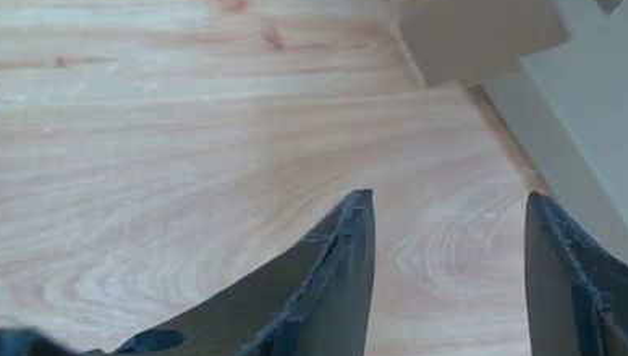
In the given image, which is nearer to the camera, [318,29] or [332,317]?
[332,317]

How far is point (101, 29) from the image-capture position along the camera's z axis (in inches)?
10.84

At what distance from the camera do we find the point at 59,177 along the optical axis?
0.900 feet

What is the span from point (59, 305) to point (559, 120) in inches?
8.12

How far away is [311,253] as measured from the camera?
11.0 cm

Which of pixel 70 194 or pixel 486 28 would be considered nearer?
pixel 486 28

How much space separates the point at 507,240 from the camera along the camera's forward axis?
0.29 m

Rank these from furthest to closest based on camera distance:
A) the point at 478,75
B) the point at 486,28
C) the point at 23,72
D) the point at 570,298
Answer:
the point at 23,72, the point at 478,75, the point at 486,28, the point at 570,298

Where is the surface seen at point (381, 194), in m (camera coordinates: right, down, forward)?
(0.028, 0.007, 0.284)

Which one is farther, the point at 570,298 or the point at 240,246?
the point at 240,246

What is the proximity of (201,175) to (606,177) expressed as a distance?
6.66 inches

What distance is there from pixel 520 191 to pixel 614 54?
0.252 feet

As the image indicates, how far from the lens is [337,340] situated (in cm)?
10.2

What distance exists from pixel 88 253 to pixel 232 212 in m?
0.05

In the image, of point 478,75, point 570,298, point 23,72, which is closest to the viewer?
point 570,298

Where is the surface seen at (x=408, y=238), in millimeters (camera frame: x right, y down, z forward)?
(39, 24, 284)

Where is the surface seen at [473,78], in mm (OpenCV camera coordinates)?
(58, -36, 247)

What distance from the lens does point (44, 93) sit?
27.4 centimetres

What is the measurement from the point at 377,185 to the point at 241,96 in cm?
6.3

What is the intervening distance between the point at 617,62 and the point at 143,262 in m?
0.21

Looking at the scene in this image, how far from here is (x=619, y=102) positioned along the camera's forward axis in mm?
292

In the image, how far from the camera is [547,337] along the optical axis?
0.348 ft

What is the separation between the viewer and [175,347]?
7.5 centimetres
